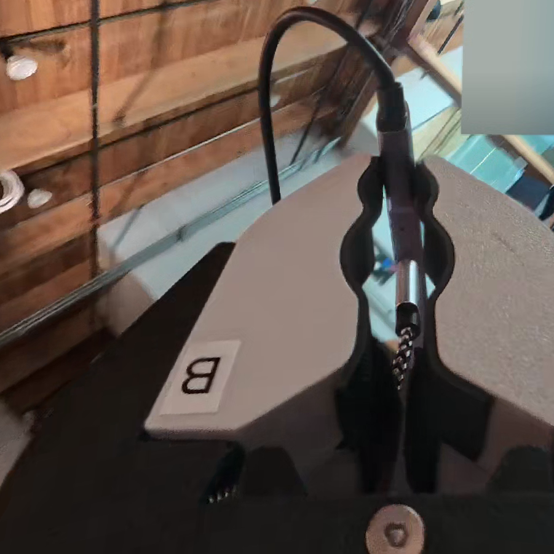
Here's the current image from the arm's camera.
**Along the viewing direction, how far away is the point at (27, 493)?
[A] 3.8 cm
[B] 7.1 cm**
B

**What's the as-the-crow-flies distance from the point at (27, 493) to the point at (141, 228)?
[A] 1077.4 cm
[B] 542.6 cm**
B

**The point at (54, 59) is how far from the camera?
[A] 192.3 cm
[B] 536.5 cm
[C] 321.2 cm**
C

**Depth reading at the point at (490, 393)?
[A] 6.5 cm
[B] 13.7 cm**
A

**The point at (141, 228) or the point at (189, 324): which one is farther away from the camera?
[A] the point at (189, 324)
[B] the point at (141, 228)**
B

